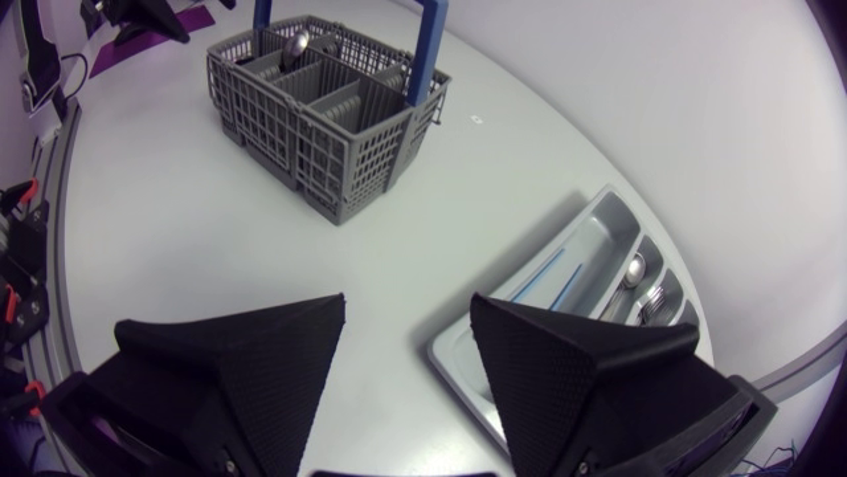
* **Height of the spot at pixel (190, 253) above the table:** 0 millimetres
